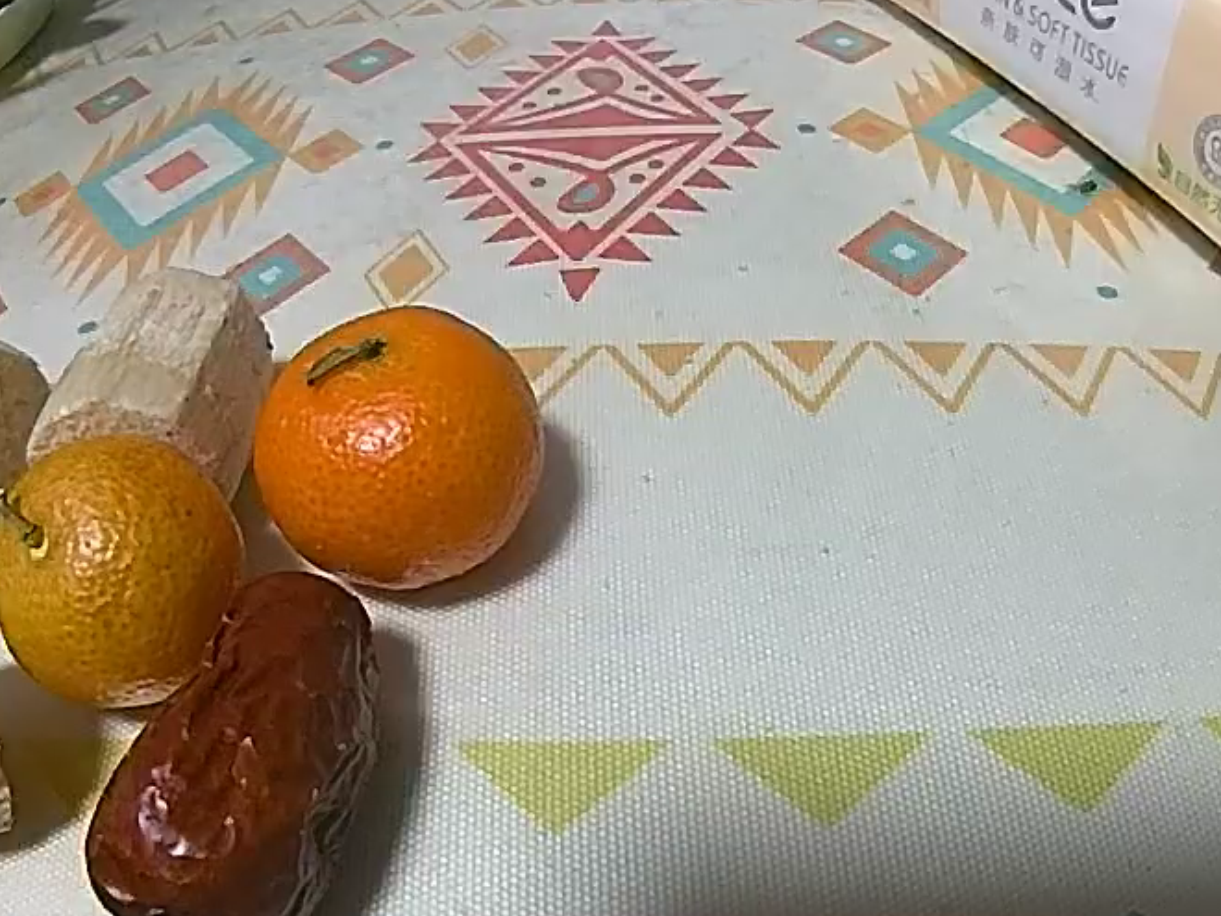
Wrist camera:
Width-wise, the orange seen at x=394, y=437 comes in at 35 mm.
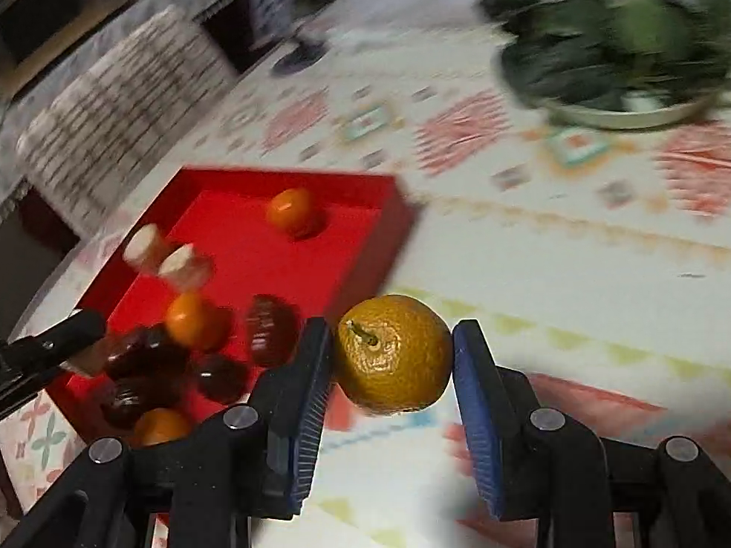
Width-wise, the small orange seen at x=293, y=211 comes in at 32 mm.
